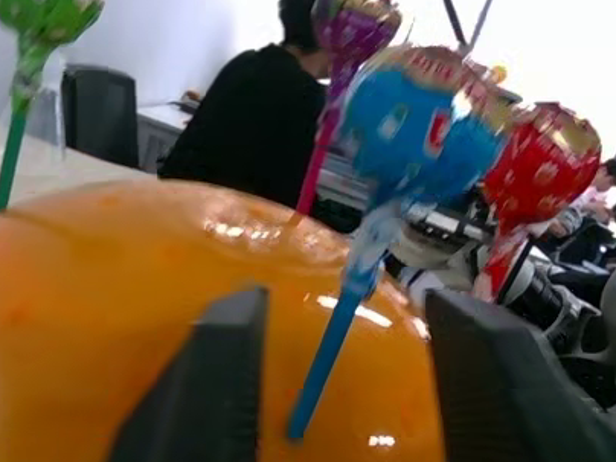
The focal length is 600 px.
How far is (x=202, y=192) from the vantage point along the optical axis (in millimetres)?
167

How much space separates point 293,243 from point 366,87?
62mm

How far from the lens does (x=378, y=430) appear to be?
10.9 cm

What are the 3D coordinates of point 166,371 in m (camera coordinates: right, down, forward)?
(-0.018, 0.018, 0.077)

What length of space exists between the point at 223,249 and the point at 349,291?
0.048 m

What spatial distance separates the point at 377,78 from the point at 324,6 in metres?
0.093

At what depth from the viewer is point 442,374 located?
101 mm

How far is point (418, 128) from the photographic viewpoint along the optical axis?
0.094 m

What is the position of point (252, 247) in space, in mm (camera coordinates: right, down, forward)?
(-13, 4, 142)

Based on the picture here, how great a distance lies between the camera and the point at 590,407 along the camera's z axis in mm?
71

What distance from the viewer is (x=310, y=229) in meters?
0.170

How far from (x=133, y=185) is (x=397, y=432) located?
98 mm

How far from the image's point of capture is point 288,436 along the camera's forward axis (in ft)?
0.341

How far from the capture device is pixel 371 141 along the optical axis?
9.6cm

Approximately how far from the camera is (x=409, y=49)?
0.102 m

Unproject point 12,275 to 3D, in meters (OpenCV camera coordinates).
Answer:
(-0.059, 0.009, 0.118)
